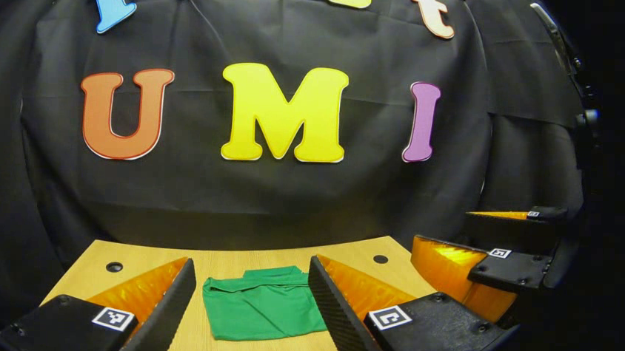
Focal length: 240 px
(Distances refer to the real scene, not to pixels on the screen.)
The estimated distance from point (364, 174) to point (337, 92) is 28.1 cm.
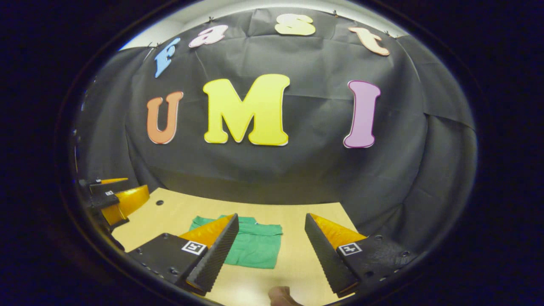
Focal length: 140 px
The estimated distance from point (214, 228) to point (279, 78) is 53.3 cm.
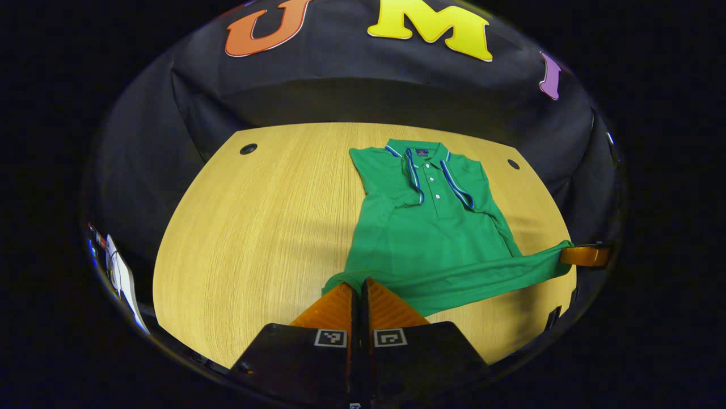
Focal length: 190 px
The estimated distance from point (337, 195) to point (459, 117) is 47.8 cm.
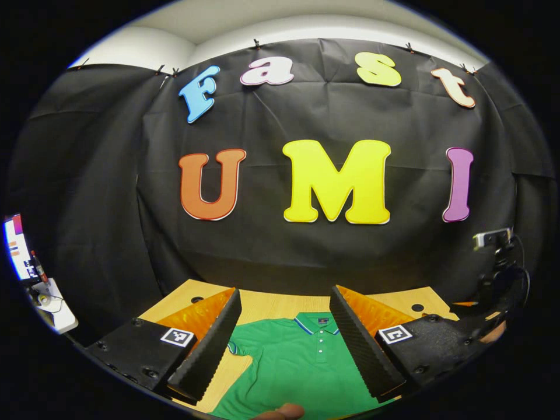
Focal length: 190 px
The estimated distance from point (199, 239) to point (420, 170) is 82.2 cm.
